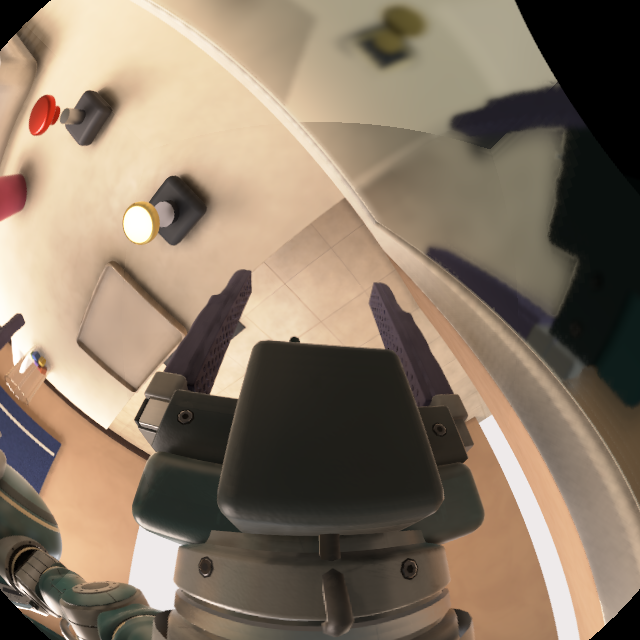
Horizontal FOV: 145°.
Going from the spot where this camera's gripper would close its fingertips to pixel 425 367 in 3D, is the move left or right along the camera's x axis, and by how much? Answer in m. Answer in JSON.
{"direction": "right", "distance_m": 0.049}

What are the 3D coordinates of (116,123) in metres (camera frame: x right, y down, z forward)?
(-0.245, -0.237, 0.164)

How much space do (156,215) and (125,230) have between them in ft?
0.117

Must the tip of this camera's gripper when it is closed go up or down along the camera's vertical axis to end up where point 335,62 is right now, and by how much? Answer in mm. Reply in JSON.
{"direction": "up", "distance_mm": 18}

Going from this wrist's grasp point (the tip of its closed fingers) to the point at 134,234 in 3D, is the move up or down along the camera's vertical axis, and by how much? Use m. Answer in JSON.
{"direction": "up", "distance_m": 0.053}

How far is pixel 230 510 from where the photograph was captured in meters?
0.023

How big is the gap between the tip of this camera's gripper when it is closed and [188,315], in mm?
228

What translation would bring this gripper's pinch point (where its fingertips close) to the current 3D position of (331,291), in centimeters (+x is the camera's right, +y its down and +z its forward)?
(6.6, -12.7, 115.0)

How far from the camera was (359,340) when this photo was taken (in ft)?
4.925

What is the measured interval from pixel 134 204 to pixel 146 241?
0.118ft

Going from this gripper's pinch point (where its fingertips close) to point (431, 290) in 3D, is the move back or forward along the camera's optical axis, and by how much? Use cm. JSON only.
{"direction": "back", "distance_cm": 7.0}

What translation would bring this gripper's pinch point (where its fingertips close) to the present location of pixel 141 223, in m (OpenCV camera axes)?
(-0.148, -0.061, 0.001)

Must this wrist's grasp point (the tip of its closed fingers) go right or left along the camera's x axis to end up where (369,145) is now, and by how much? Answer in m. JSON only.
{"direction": "right", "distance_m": 0.017}

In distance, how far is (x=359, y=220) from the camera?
112.4cm

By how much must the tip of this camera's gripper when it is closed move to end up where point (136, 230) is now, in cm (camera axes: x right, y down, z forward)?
(-15.5, -5.6, 0.3)

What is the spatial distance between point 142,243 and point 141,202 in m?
0.037

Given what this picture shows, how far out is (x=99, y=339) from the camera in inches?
12.56

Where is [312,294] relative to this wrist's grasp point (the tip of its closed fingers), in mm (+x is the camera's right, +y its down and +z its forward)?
(-34, -112, 1153)

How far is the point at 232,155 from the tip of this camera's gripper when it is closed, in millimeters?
180

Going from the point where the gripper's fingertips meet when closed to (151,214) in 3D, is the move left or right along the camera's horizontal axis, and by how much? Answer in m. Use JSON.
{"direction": "left", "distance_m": 0.136}
